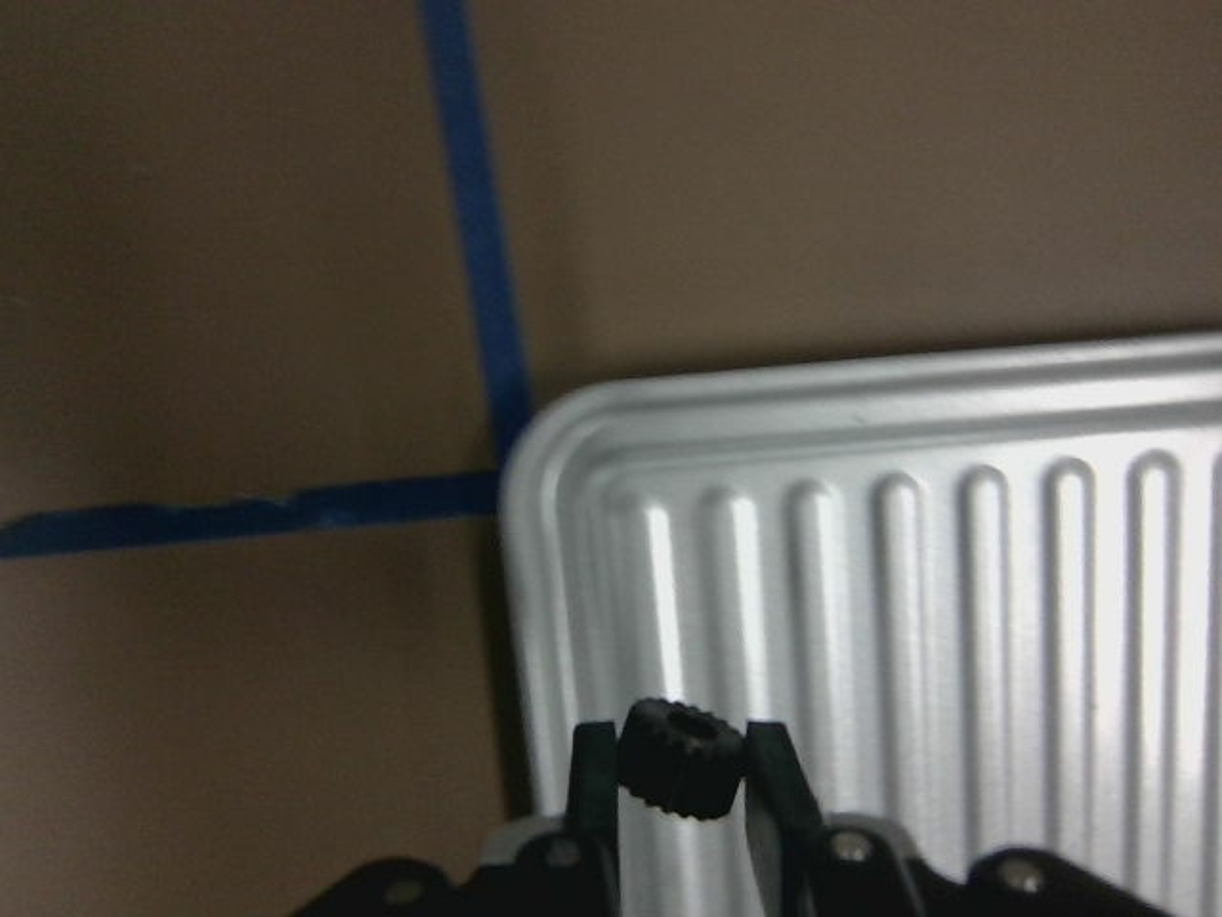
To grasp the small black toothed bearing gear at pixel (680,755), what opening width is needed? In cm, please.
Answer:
2.1 cm
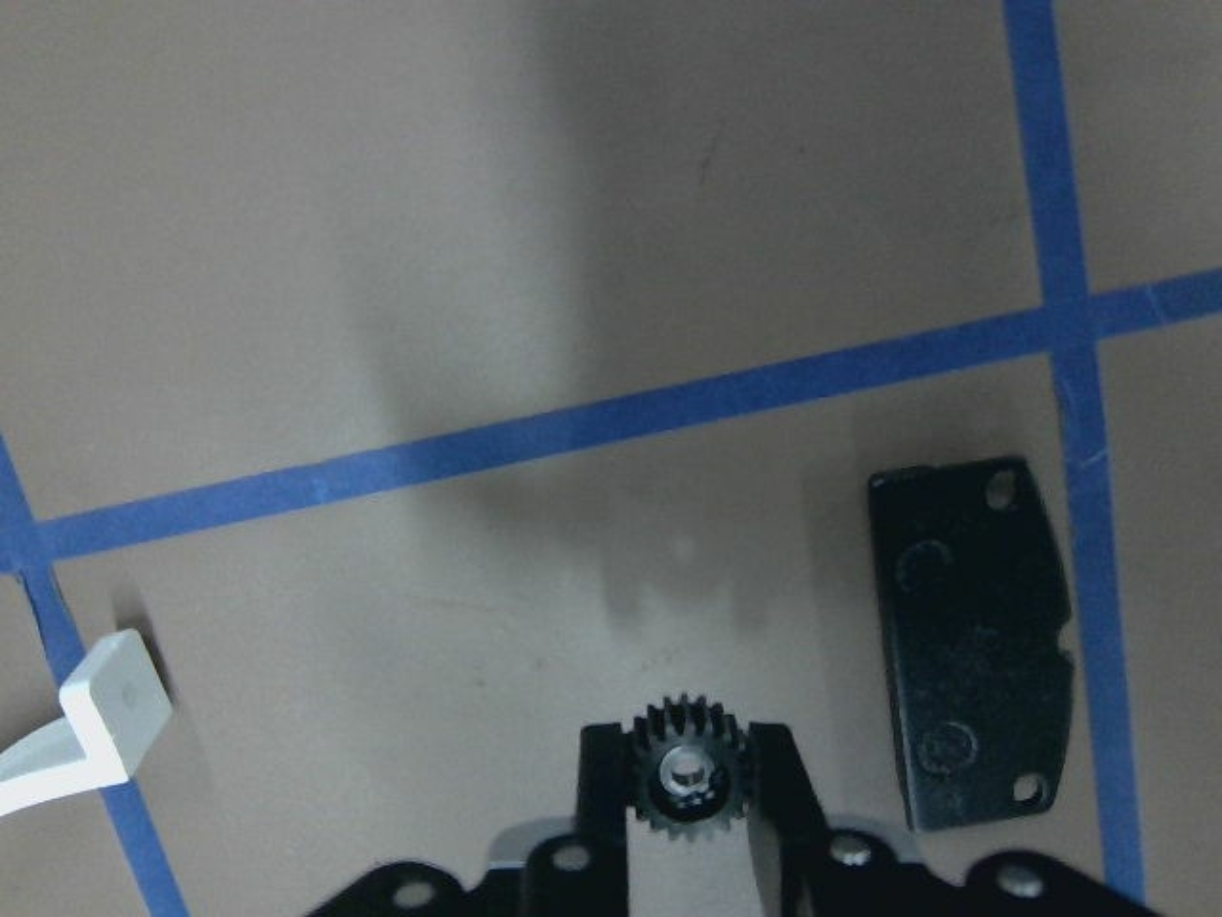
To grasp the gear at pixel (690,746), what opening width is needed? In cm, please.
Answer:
1.8 cm
